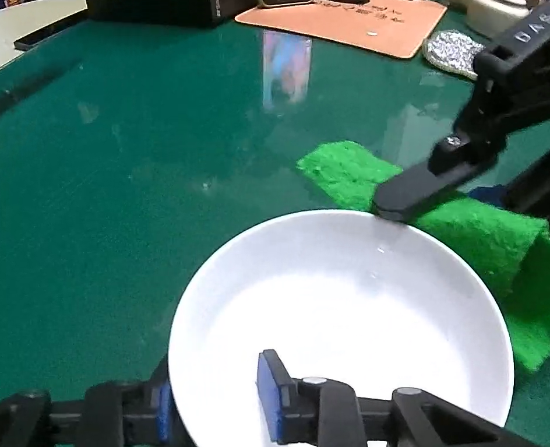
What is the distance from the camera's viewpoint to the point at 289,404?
0.102 meters

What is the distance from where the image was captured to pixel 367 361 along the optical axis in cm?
15.8

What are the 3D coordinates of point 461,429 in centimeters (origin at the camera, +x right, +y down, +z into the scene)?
(4.2, 4.3, 8.1)

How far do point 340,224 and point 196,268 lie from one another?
91 millimetres

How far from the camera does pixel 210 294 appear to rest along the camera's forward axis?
146mm

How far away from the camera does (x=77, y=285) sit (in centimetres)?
21.4

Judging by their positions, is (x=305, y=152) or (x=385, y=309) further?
(x=305, y=152)

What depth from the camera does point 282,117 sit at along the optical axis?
32.4 centimetres

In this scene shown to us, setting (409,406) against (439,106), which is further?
(439,106)

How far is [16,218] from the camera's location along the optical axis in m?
0.250

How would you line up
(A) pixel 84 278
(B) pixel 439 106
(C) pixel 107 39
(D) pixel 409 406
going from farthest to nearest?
(C) pixel 107 39 > (B) pixel 439 106 > (A) pixel 84 278 > (D) pixel 409 406

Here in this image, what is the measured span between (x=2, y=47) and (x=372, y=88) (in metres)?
0.661

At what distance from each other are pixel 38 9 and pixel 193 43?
0.634 meters

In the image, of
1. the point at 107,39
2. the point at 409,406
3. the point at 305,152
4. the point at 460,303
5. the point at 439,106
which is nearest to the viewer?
the point at 409,406

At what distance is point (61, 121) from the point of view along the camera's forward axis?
1.096 feet

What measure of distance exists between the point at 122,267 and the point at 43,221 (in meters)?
0.074

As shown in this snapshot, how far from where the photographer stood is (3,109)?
360 millimetres

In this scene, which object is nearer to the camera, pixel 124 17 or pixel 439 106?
pixel 439 106

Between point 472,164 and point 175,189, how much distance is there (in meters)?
0.177

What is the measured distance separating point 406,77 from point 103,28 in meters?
0.381

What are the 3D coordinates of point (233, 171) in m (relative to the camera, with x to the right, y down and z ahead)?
(-0.027, -0.034, 0.278)

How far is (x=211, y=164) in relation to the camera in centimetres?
28.4

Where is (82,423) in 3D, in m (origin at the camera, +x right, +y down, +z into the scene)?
(-0.039, 0.041, 0.076)
